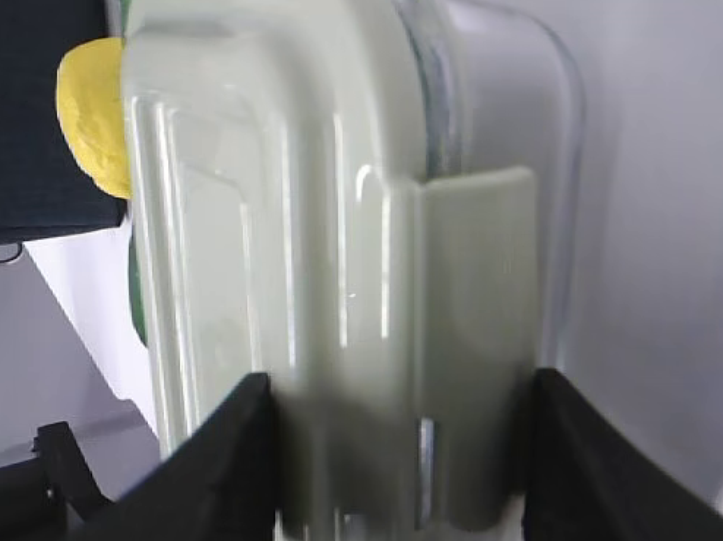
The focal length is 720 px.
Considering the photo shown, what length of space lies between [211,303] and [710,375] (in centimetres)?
8.8

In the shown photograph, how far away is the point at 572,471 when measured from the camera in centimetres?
8.9

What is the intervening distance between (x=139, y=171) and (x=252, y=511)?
77 millimetres

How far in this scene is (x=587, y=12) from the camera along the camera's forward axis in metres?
0.12

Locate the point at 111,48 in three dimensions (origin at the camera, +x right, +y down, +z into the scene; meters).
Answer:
(-0.097, -0.086, 0.288)

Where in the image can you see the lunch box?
(315, 236)

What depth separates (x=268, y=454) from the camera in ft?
0.34

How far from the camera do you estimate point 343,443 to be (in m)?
0.10

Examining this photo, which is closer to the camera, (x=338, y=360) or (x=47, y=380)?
(x=338, y=360)

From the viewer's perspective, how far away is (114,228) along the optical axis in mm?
439

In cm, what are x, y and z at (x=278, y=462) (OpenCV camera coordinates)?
(-1.3, 2.9, 11.1)

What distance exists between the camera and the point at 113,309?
1.600 feet

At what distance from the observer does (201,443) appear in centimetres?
9.5

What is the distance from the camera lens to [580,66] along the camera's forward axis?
126 millimetres

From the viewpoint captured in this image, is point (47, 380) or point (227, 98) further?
point (47, 380)

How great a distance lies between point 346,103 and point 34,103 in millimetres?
316

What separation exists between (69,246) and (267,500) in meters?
0.52

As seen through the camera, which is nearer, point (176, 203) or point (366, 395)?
point (366, 395)
